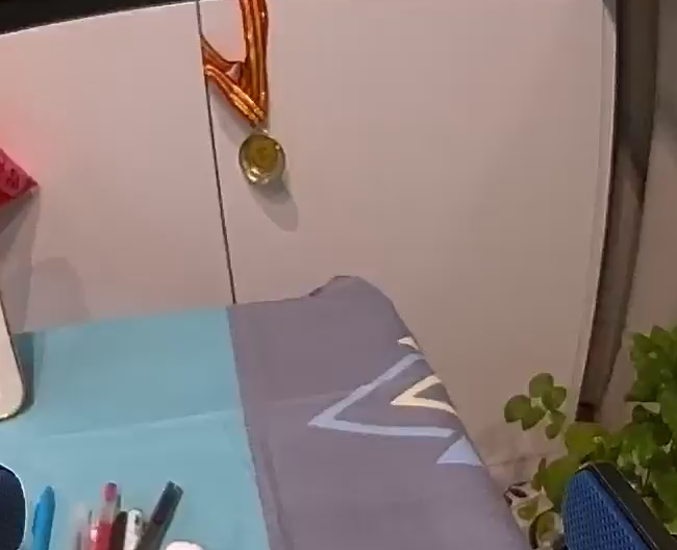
**Question:** I'd like the distance from the camera to the surface at 459,74. Reply in plain English.
**Answer:** Along the camera's viewing axis, the surface at 459,74 is 76.3cm out.

**Question:** I want to know how far the surface at 281,320 is from the camera. Reply in plain English.
**Answer:** The surface at 281,320 is at a depth of 62.7cm.

**Question:** I'd like the distance from the camera to the surface at 672,433. Reply in plain English.
**Answer:** The camera sees the surface at 672,433 at a depth of 51.3cm.

**Question:** Which one's further back, the surface at 191,373 or the surface at 230,193? Reply in plain English.
**Answer:** Of the pair the surface at 191,373 and the surface at 230,193, the one farther out is the surface at 230,193.

**Question:** If I'm looking through this camera, how far away is the surface at 334,55? Reply in plain English.
**Answer:** From the lens, the surface at 334,55 is about 73.3cm away.

